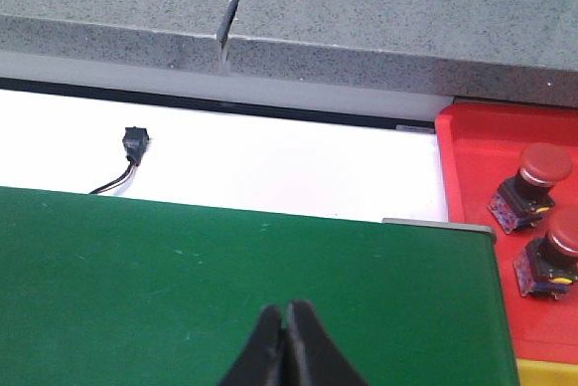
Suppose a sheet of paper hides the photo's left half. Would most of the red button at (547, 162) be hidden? no
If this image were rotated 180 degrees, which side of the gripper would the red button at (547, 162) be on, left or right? left
